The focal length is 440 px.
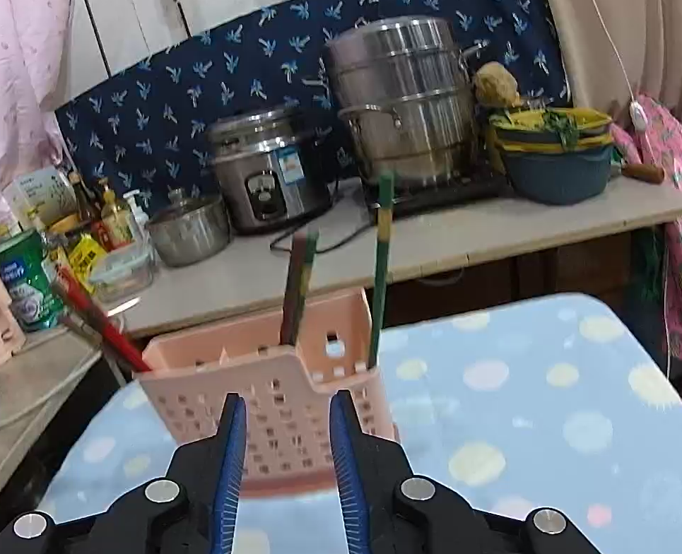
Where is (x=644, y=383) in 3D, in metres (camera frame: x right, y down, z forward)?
(0.293, 0.094, 0.335)

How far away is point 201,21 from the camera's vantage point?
107.9 cm

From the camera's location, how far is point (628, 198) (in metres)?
0.67

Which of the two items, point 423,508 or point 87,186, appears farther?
point 87,186

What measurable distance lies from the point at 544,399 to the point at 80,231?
1045 millimetres

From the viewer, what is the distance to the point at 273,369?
29.5 centimetres

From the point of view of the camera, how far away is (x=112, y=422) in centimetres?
49.7

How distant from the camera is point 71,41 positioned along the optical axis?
1.06 metres

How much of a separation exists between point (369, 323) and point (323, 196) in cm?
69.0

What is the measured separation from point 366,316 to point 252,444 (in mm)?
135

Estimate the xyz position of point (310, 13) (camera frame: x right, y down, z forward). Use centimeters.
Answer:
(-5.8, -68.0, 98.3)

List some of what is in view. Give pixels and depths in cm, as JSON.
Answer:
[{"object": "green chopstick", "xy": [381, 263], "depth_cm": 26.8}, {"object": "holder", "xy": [284, 391], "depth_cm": 30.3}]

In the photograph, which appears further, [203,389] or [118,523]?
[203,389]

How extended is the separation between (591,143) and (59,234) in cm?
119.3

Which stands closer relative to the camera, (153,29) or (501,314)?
(501,314)

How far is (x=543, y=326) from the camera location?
46.7 centimetres

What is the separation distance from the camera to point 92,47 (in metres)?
1.08

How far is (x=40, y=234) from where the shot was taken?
78.1 cm
